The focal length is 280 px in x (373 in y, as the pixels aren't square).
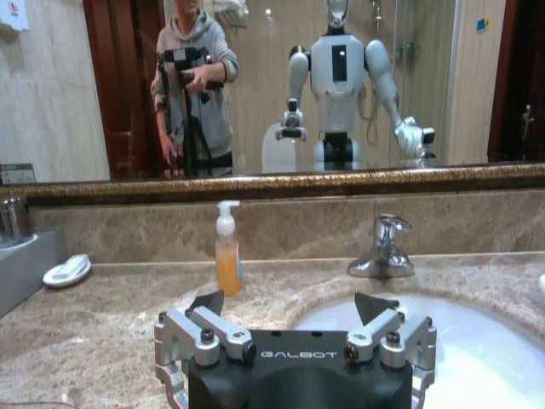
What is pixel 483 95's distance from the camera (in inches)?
73.79

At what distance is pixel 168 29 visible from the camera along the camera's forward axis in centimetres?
166.1

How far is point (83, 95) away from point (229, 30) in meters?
1.846

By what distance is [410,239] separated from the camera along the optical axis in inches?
27.54

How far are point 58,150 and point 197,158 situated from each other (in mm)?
742

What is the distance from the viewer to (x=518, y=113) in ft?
5.427

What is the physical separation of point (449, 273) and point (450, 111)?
2014 millimetres

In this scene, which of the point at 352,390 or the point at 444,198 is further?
the point at 444,198

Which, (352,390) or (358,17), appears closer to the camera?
(352,390)

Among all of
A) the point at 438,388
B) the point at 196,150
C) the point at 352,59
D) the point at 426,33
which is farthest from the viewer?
the point at 426,33

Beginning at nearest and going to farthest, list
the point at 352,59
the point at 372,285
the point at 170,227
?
the point at 372,285 → the point at 170,227 → the point at 352,59

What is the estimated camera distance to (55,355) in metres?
0.491

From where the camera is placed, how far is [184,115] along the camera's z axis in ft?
5.468

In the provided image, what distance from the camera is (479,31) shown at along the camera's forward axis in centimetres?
190.4

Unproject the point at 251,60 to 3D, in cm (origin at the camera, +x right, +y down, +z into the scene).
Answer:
(-26.2, -117.6, 293.1)

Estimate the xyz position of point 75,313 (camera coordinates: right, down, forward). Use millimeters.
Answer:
(-433, 172, 590)

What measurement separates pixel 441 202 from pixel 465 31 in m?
1.958

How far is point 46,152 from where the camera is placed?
39.91 inches

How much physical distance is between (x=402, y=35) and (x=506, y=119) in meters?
1.455

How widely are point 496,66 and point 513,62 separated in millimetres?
142

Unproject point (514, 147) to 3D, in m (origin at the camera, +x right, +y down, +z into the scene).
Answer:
(1.459, -0.272, 1.678)

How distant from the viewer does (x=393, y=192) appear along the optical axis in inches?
26.97

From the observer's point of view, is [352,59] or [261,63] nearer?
[352,59]
